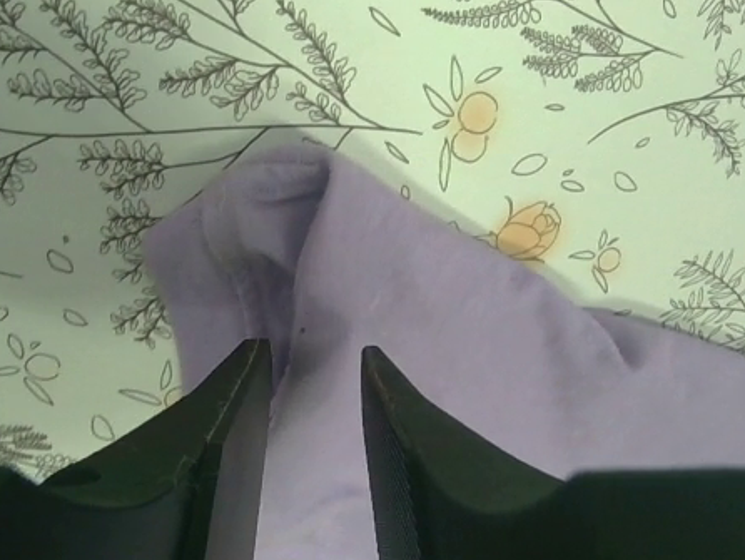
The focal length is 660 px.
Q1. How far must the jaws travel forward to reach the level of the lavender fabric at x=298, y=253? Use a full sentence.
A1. Only counting the approach direction, the lavender fabric at x=298, y=253 is forward of the fingertip plane by 2.5 cm.

